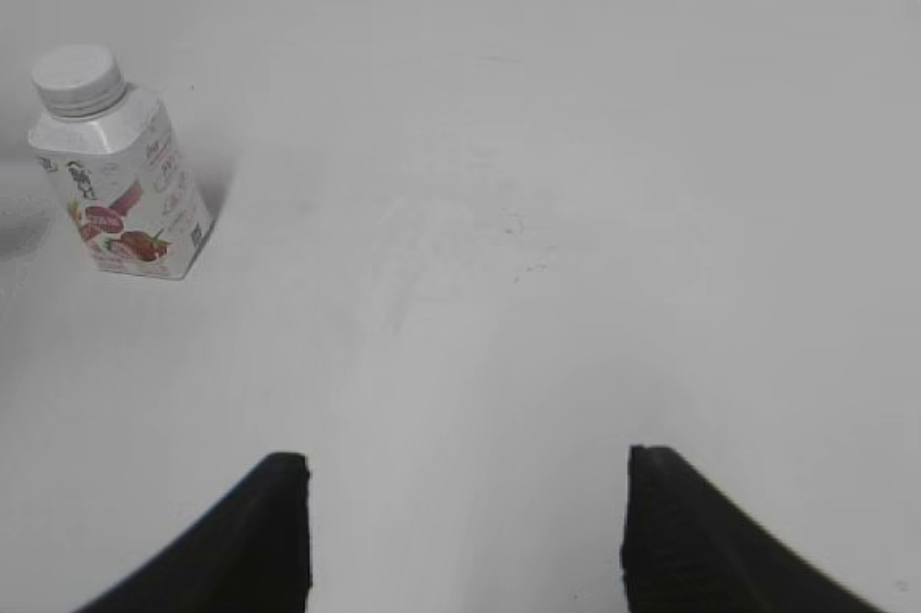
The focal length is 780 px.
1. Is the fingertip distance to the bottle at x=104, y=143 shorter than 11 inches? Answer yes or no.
No
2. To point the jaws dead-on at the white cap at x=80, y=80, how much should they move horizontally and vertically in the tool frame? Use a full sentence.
Aligning the claw with the white cap at x=80, y=80 in the tool frame takes 0.180 metres left and 0.033 metres up.
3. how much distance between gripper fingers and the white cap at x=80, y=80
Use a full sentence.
Distance from the claw tips to the white cap at x=80, y=80 is estimated at 0.350 metres.
